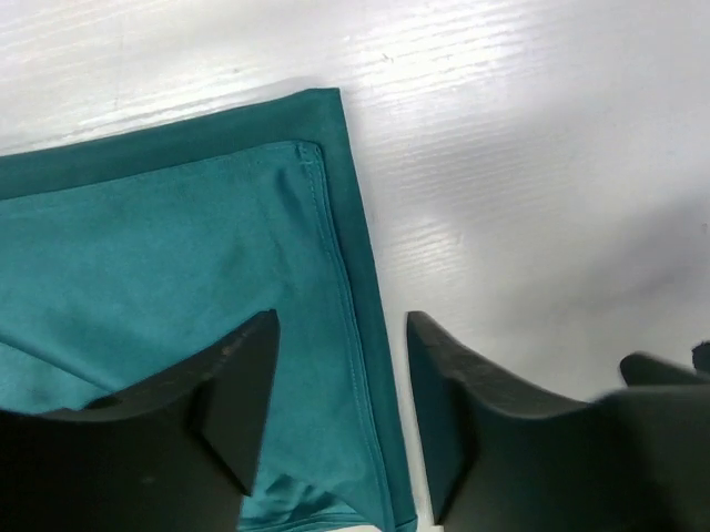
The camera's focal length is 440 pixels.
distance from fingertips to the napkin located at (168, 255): 9.9 centimeters
